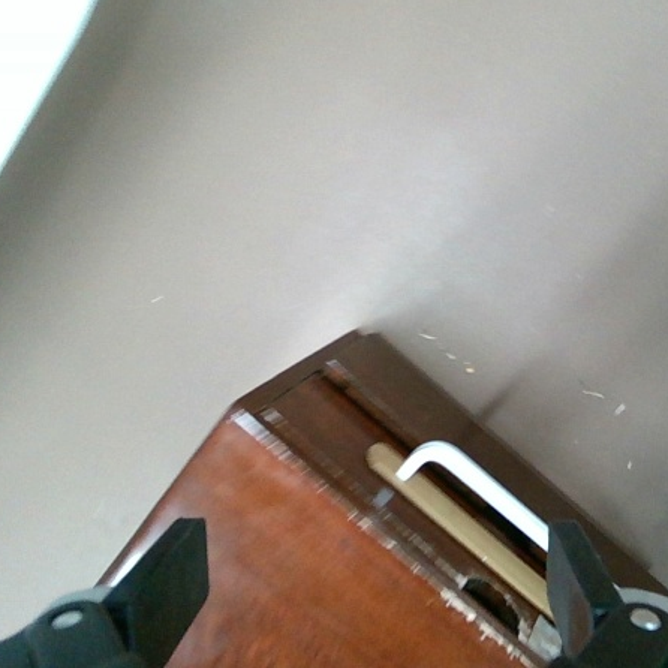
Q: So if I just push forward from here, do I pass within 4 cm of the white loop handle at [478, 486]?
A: No.
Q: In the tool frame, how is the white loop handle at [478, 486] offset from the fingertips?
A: 4.6 cm right, 4.8 cm down and 15.8 cm forward.
